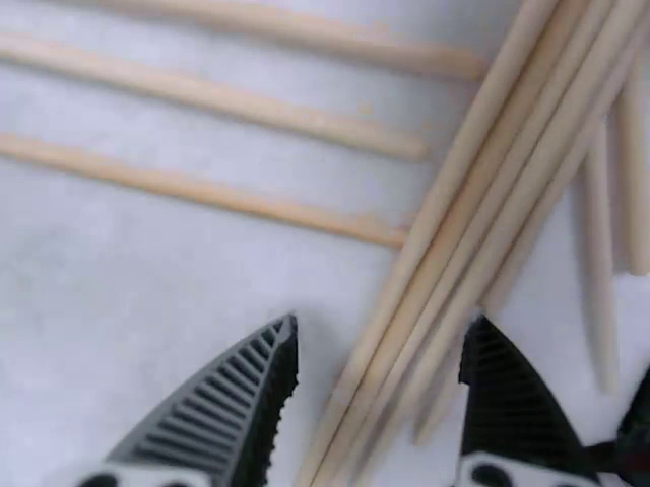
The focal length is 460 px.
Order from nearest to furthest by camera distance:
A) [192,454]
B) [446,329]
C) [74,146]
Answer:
[192,454] < [74,146] < [446,329]

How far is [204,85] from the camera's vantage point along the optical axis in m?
0.105

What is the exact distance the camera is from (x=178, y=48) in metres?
0.102

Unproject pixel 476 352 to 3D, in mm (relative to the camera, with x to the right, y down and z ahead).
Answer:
(35, 26, 107)

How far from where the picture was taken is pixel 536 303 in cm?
12.8

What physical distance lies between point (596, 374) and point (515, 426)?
70 millimetres

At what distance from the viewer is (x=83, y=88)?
4.16 inches

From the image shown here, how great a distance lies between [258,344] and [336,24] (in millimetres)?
76

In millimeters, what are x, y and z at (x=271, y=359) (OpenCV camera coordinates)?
(-12, 27, 105)

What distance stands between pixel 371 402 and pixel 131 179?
0.312 feet

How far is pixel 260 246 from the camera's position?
4.79 inches

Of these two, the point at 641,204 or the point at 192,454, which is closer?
the point at 192,454

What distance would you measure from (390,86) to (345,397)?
92 millimetres

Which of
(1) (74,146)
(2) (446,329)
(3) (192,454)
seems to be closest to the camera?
(3) (192,454)

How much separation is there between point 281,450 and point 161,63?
0.122 m

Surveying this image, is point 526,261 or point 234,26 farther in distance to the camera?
point 526,261

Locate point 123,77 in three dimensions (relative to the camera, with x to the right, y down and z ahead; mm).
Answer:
(-46, -38, 104)

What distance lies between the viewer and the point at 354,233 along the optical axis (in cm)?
11.9

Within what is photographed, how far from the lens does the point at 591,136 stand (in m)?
0.107

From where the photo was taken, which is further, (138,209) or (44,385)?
(44,385)

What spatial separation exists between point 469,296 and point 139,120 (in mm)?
96

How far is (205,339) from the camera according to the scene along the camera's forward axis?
5.32 inches

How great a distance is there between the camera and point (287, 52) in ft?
0.333
